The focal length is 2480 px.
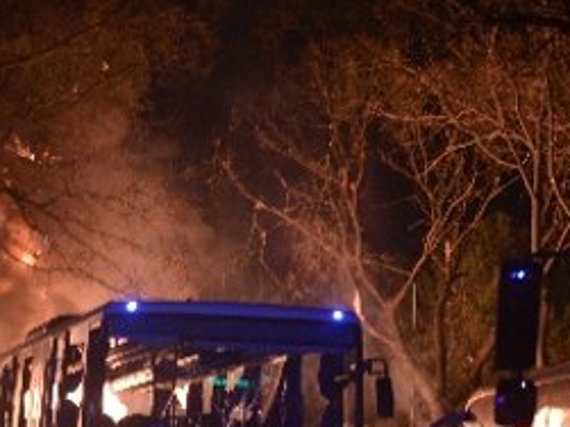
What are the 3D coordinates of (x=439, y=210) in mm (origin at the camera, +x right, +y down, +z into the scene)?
(2477, -50, 40151)

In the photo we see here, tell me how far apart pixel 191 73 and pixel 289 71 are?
2153 mm

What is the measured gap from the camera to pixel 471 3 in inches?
940

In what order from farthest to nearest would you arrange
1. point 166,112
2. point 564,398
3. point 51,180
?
point 166,112 → point 51,180 → point 564,398

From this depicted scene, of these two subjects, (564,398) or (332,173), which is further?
(332,173)

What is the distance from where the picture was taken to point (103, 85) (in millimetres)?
30462

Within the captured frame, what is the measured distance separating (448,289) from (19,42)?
51.0ft

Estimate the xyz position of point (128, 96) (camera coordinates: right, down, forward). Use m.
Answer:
(-2.00, -1.49, 31.63)

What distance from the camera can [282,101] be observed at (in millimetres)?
40922

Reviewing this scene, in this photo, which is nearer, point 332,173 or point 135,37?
point 135,37

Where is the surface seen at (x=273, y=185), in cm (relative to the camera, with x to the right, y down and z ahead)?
(-21, -52, 4530)

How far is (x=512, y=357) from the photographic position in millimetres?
9903

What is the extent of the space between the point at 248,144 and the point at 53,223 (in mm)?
10806

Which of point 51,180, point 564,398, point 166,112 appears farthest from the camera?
point 166,112

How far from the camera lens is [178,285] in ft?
133

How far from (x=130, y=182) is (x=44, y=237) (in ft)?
18.5

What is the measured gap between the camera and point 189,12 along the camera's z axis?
2804 centimetres

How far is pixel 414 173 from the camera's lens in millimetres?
39429

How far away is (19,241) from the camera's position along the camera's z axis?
123 ft

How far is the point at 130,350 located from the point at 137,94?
8991mm

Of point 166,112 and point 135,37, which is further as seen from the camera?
point 166,112

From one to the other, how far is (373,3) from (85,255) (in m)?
5.95

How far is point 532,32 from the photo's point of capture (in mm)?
33856
